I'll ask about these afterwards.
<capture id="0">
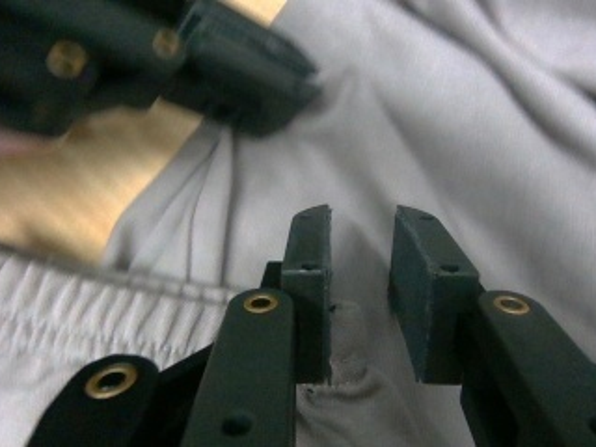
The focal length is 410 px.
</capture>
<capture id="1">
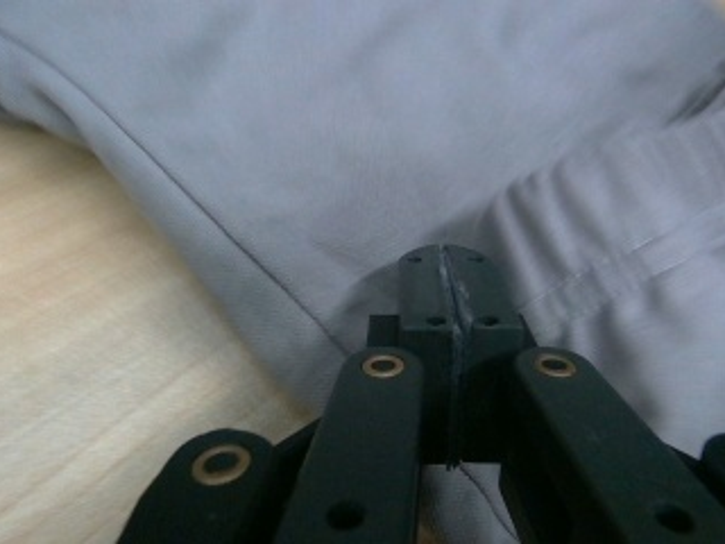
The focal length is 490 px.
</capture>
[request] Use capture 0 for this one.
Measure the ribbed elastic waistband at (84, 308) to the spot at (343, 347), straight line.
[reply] 6.3cm.
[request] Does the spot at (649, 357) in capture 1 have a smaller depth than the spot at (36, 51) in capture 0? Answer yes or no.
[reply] No.
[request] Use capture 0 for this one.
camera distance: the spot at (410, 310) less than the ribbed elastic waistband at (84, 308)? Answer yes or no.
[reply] Yes.
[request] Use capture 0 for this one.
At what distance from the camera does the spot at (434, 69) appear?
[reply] 12.1cm.
